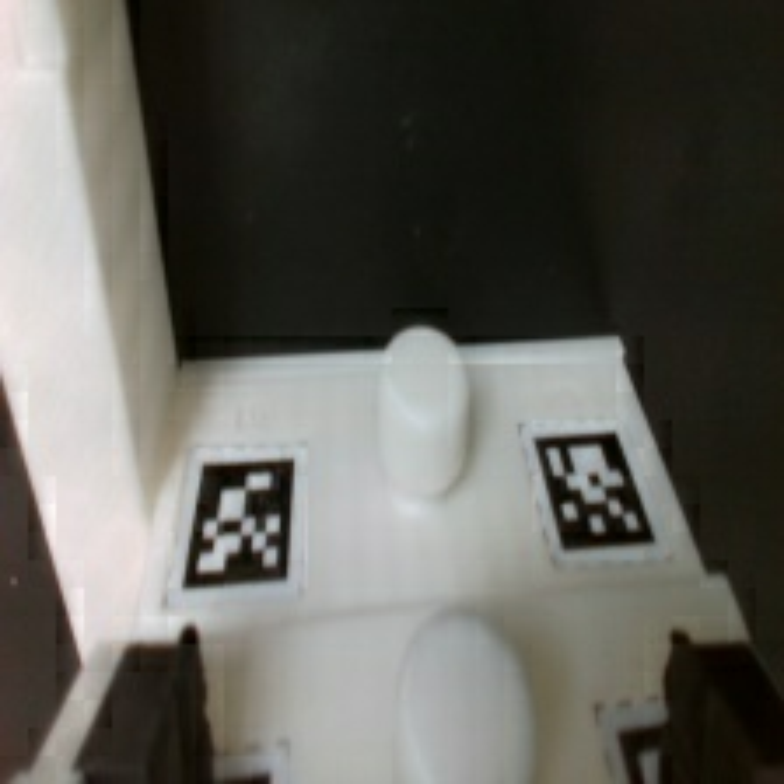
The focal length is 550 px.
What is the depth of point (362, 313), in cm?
13.7
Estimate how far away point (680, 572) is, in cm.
10.2
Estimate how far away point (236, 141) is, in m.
0.12
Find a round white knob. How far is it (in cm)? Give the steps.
Location: (421, 397)
Edge pixels: (379, 413), (467, 413)
Size in the image = 467 − 379 = 88 px
Physical size ≈ 1.8 cm
Distance from the camera = focal length × physical size / size in the image = 550 × 1.8 / 88 = 11.2 cm
